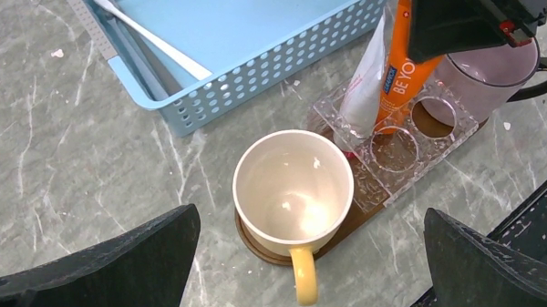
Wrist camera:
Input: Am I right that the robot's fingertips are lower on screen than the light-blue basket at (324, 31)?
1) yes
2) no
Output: 1)
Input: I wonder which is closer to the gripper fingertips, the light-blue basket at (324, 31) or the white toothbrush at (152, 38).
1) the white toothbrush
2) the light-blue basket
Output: 2)
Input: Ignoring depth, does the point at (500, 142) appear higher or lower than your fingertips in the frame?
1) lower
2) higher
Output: 2)
